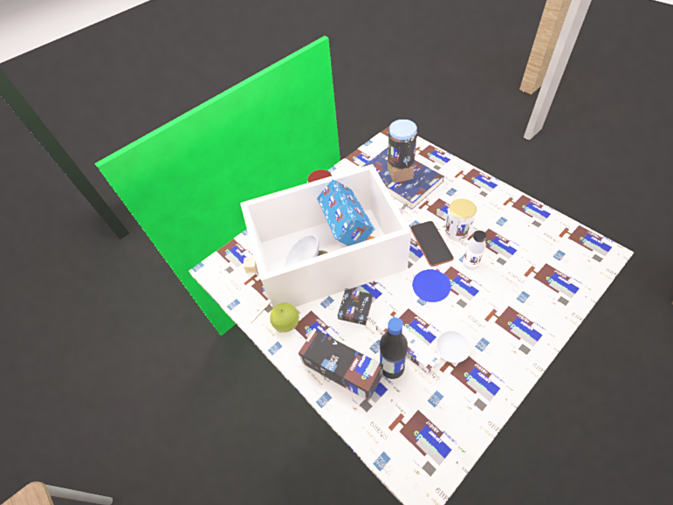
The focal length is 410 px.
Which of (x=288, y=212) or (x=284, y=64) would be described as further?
(x=284, y=64)

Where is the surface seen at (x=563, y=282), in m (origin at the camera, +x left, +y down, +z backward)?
(-0.600, 0.079, -1.083)

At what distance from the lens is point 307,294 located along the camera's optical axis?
1079 mm

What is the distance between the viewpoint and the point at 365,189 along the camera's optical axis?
47.49 inches

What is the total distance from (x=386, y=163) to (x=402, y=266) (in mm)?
407

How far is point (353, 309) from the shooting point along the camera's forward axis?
105.9 centimetres

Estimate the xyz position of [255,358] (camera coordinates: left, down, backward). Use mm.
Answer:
(399, 521, -2036)

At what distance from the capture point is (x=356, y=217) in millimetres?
1004

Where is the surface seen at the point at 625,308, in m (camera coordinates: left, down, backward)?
(-1.430, 0.278, -2.027)

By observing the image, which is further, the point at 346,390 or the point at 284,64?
the point at 284,64

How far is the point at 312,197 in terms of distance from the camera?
116.2cm

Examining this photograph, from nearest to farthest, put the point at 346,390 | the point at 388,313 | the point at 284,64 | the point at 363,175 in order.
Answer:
the point at 346,390 < the point at 388,313 < the point at 363,175 < the point at 284,64

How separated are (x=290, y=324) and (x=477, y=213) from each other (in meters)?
0.656

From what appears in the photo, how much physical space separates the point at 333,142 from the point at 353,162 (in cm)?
50.9

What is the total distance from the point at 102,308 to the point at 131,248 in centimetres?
41.0

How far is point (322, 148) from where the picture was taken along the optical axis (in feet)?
6.082

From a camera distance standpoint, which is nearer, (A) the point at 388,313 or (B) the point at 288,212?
(A) the point at 388,313

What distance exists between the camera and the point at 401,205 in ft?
4.218

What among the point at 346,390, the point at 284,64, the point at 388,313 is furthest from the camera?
the point at 284,64

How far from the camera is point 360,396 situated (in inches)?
37.52

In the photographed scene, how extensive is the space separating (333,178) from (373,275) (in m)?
0.289

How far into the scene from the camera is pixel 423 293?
3.591ft

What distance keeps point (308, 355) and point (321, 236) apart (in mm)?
404
